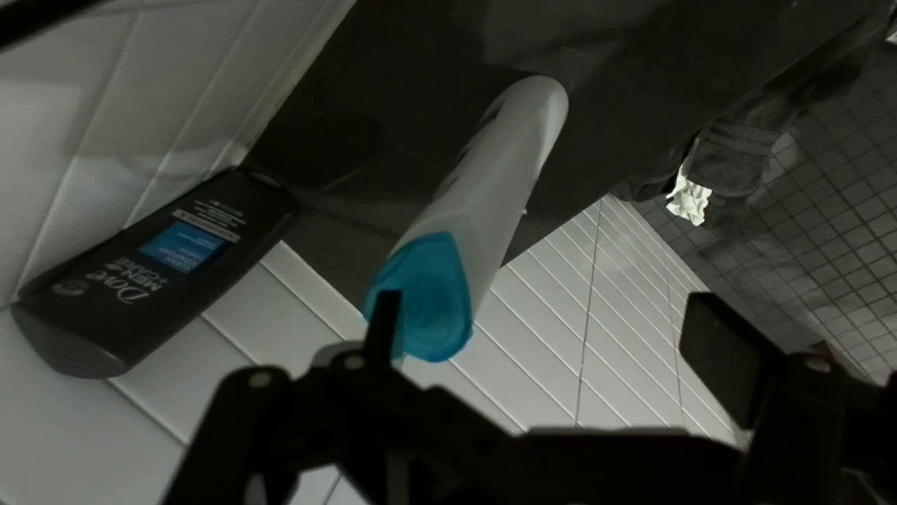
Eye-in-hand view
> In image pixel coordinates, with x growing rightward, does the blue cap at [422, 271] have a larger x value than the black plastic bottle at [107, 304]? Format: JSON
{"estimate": "yes"}
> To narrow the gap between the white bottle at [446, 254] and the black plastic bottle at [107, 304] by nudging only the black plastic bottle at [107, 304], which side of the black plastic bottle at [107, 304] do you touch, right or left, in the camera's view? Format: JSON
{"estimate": "left"}
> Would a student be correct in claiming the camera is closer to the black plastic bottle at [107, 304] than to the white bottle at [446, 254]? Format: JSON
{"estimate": "no"}
